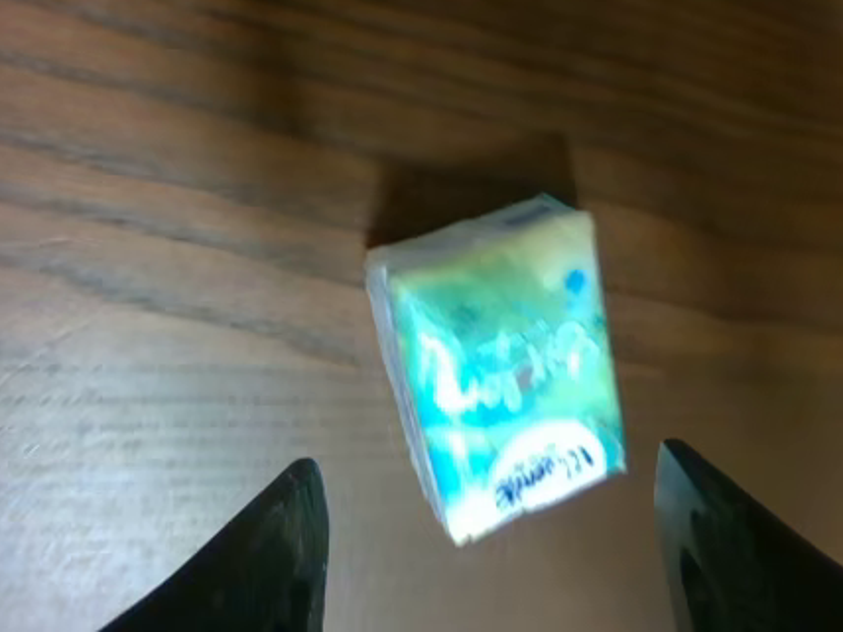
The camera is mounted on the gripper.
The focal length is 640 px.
Input: Robot, how far are your fingertips from the packet located at column 487, row 288? [centimeters] Return JSON.
Output: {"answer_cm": 6}
